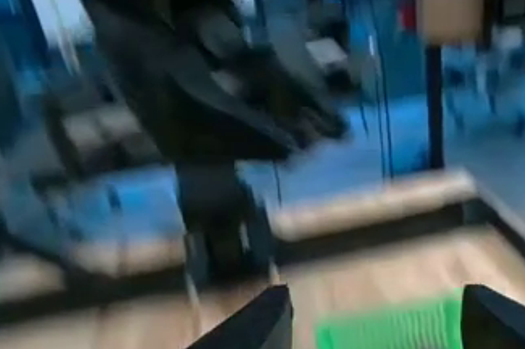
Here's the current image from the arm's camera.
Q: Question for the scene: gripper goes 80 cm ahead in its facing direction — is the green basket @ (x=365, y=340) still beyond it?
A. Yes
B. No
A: B
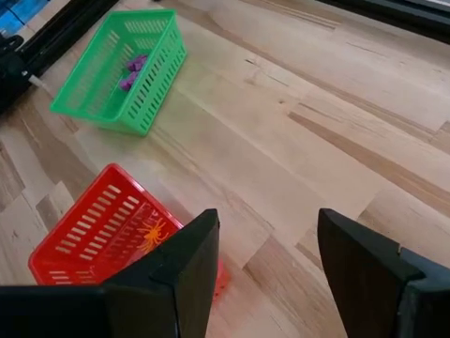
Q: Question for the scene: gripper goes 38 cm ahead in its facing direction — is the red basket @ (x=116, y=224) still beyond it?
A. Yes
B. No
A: B
